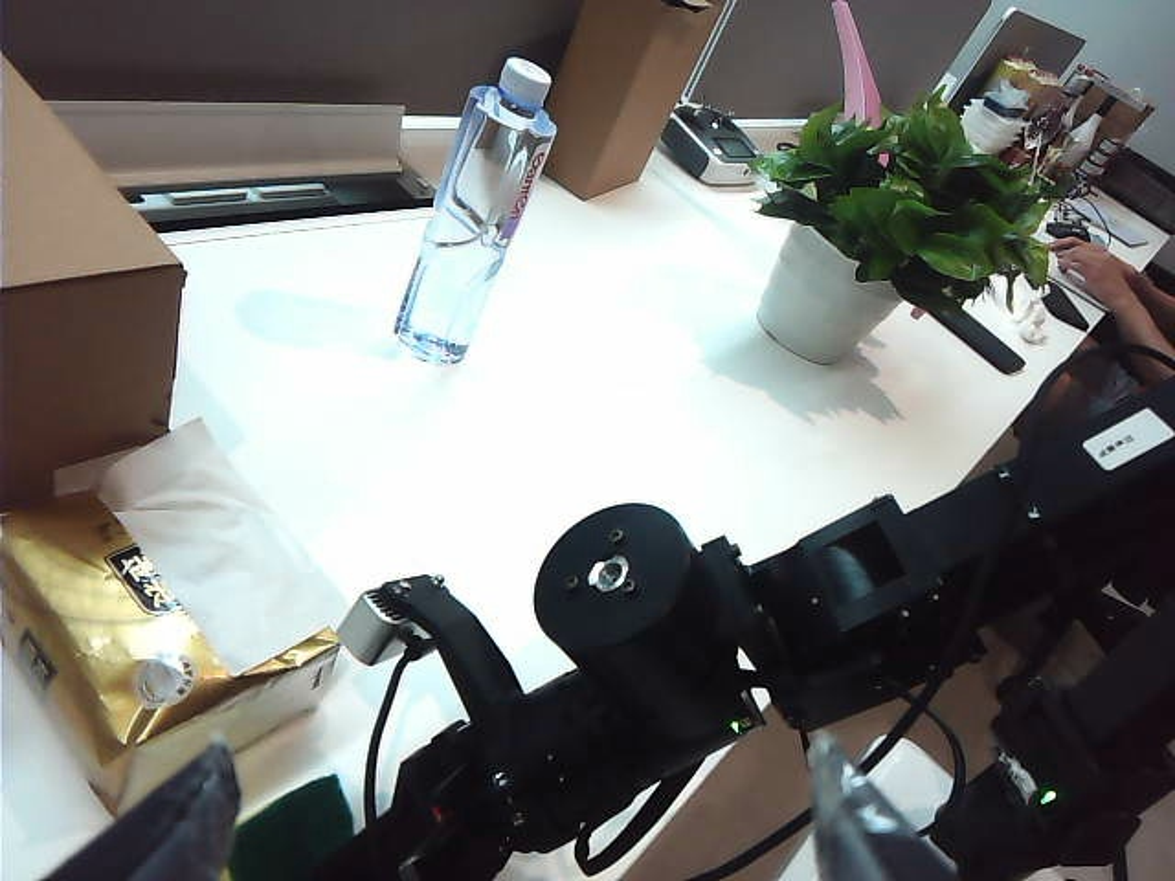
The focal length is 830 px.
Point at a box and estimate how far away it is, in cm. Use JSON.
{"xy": [76, 292], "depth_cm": 33.0}
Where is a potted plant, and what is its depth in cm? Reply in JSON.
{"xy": [882, 219], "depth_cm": 78.1}
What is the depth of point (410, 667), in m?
0.46
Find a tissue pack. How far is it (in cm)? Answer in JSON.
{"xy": [129, 626], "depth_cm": 35.2}
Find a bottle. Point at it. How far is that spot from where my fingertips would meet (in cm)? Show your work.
Where the fingertips would meet: at (521, 776), depth ≈ 9.5 cm
Bottle: at (467, 211), depth ≈ 58.6 cm
Forward = object depth − fingertip depth = 58.6 − 9.5 = 49.1 cm
Right of the fingertips ≈ -8.6 cm
Down from the fingertips ≈ -20.0 cm
Distance = √(forward² + right² + down²) = √(49.1² + (-8.6)² + (-20.0)²) = 53.7 cm
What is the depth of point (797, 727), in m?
0.32
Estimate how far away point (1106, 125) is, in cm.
259.1
